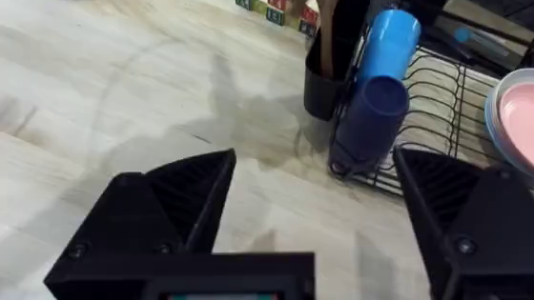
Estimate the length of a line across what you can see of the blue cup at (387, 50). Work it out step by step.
True size ≈ 6.9 cm
Opposite edges: (366, 45), (411, 57)
Size in pixels = √((411 - 366)² + (57 - 45)²) = 47 px
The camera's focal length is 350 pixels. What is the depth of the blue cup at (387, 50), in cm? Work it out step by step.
Depth = focal length · true size / size in pixels = 350 · 6.9 / 47 = 51.4 cm
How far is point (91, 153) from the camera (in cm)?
44.5
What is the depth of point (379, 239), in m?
0.456
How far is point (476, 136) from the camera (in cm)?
55.5
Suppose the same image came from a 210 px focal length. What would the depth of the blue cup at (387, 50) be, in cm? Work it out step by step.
Depth = focal length · true size / size in pixels = 210 · 6.9 / 47 = 30.8 cm
